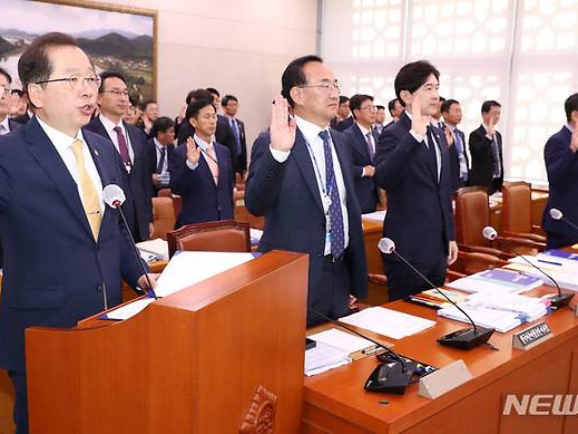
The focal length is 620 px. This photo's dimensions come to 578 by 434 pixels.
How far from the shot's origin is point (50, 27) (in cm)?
737

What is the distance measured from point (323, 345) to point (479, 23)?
753 centimetres

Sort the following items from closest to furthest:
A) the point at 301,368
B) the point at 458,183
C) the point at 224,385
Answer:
the point at 224,385, the point at 301,368, the point at 458,183

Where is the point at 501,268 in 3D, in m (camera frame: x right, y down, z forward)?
(0.96, 0.23, 2.79)

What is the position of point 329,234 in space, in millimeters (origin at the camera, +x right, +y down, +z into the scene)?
(144, 64, 2215)

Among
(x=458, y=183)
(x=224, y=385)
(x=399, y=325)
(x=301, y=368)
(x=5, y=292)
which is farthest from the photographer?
(x=458, y=183)

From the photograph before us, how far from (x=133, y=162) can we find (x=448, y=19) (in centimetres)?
625

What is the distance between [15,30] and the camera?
23.4 ft

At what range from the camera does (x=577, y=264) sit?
113 inches

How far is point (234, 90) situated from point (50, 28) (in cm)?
285

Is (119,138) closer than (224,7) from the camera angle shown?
Yes

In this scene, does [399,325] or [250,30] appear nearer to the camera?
[399,325]

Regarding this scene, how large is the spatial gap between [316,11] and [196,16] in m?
2.33

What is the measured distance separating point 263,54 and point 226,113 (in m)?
1.38

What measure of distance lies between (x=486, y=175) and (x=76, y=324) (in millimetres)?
6132

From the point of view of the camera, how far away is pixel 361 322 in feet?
6.55

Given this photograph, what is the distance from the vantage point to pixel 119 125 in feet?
12.4

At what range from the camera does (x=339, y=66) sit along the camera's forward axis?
10046 millimetres

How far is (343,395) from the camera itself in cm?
144

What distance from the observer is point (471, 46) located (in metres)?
8.37

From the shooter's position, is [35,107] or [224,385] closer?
[224,385]

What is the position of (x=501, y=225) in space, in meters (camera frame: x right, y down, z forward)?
(1.54, 0.06, 4.46)

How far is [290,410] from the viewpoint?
132 cm
